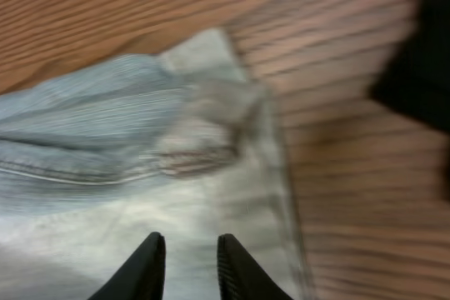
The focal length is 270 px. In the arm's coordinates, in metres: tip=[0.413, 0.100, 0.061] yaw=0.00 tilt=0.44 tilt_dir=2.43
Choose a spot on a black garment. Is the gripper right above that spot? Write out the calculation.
Black garment: pixel (415, 87)
Spot straight below the gripper: (229, 191)
Error right in the image: about 0.080 m
Error up in the image: about 0.058 m
Image right, in the arm's axes = (cos(yaw), sin(yaw)) = (cos(0.00), sin(0.00)) = (1.000, 0.000)
Image up, in the arm's axes = (-sin(yaw), cos(yaw)) = (0.000, 1.000)
Move = error right * image right + error up * image up = 0.080 * (1.000, 0.000) + 0.058 * (0.000, 1.000) = (0.080, 0.058) m
New position = tip + move = (0.413, 0.100) + (0.080, 0.058) = (0.493, 0.158) m
Length of the move = sqrt(0.080^2 + 0.058^2) = 0.099 m
Lined up (within 0.02 m)? 0.099 >= 0.02, so no
